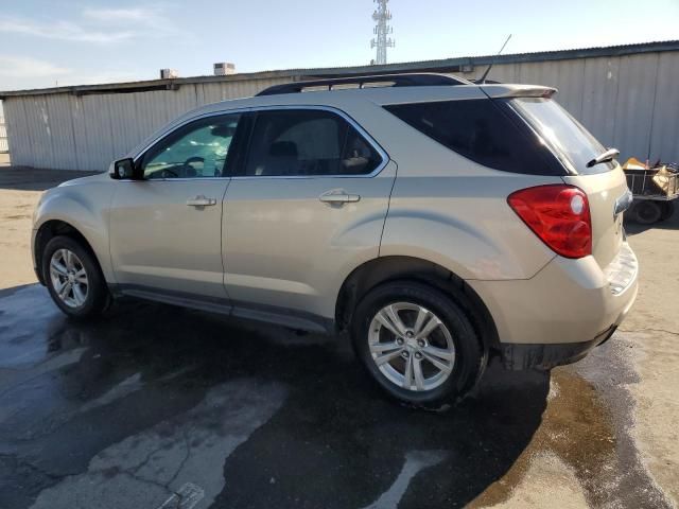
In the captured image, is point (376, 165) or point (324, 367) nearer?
point (376, 165)

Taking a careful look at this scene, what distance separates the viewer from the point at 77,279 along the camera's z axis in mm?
4770

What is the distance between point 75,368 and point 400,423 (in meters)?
2.38

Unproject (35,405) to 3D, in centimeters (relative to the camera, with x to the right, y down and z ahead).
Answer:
(-190, 94, 341)

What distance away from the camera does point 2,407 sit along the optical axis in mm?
3398

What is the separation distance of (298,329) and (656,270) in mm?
4592

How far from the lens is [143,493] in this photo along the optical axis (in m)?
2.56

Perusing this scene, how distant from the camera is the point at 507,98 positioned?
118 inches

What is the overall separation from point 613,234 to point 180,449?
2669mm

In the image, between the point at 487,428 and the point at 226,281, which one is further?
the point at 226,281

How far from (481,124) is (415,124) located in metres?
0.38

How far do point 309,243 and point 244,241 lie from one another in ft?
1.76

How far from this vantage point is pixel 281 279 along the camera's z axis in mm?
3586

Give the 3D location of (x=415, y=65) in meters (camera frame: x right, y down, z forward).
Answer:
(1.88, -4.70, 13.54)

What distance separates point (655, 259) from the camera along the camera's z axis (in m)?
6.68

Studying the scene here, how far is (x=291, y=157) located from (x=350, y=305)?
1.05 metres

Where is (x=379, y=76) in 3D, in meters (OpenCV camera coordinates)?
(0.25, -1.13, 3.47)

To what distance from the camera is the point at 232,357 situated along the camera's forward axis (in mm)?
4070

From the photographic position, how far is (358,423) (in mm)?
3135

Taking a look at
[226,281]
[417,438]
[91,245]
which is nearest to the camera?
[417,438]

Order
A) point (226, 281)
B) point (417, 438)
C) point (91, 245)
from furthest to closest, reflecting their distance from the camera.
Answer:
point (91, 245) > point (226, 281) > point (417, 438)

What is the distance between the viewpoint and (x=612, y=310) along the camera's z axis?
2840mm

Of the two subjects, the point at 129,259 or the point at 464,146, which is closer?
the point at 464,146
